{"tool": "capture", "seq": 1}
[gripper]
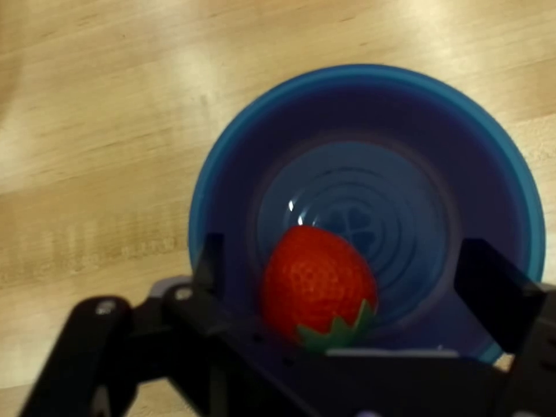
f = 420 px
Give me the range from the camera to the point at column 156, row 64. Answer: 23.0 centimeters
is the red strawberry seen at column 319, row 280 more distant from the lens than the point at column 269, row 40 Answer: nope
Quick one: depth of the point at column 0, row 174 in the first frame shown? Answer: 23.7 centimeters
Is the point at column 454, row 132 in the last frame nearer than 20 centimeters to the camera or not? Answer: yep
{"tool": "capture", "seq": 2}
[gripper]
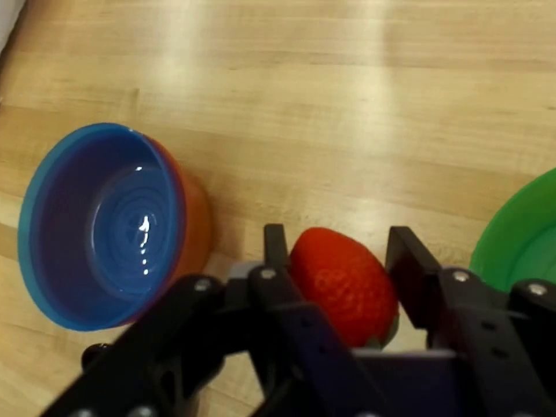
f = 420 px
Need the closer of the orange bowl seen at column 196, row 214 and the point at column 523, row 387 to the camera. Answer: the point at column 523, row 387
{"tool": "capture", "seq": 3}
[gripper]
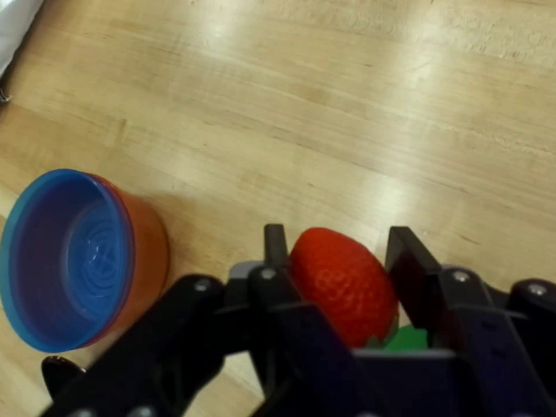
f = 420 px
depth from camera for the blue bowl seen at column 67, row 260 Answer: 32.6 centimeters
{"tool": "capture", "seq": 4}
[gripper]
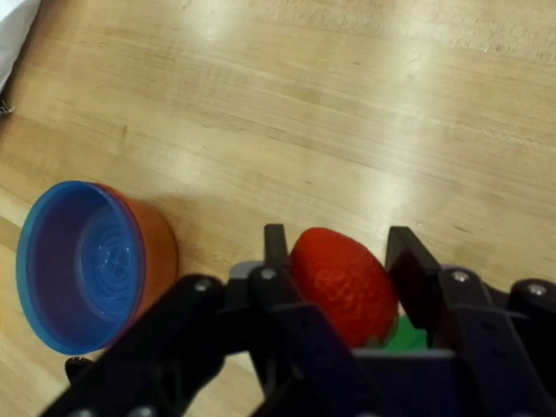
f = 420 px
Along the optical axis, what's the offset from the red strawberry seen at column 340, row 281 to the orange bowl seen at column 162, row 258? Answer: 15.1 centimeters
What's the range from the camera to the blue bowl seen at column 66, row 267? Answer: 33.7 centimeters
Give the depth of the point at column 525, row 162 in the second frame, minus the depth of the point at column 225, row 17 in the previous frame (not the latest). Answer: -10.0 centimeters
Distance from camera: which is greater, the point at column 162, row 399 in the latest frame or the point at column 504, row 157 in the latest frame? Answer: the point at column 504, row 157 in the latest frame
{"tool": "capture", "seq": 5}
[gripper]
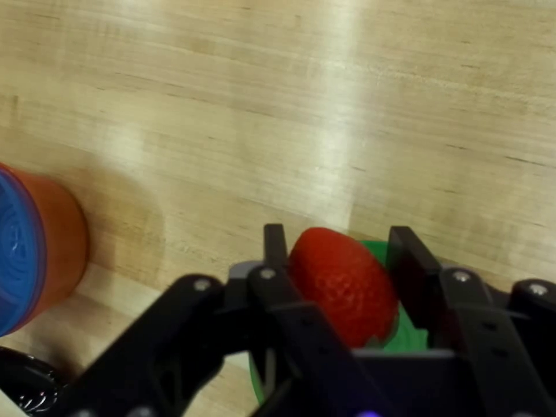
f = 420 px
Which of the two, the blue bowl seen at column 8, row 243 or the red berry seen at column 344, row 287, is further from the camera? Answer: the blue bowl
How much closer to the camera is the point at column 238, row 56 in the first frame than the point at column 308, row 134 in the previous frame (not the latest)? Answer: 5.9 centimeters
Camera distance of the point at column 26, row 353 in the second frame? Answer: 32.9 centimeters
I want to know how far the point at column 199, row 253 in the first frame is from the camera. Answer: 14.1 centimeters
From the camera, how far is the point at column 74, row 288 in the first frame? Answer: 22.5 centimeters
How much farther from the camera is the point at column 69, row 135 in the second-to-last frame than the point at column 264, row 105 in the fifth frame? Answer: 13.0 centimeters
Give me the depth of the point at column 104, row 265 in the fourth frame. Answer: 33.3 centimeters
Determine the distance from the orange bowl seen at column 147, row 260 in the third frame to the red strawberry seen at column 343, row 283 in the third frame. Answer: 16.9 centimeters
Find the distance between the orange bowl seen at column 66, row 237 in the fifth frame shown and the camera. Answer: 27.7 centimeters
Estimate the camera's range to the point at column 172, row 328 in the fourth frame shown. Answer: 9.8 centimeters
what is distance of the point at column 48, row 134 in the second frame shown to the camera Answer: 35.6 centimeters
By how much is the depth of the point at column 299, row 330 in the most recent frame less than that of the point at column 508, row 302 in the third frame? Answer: 3.0 centimeters
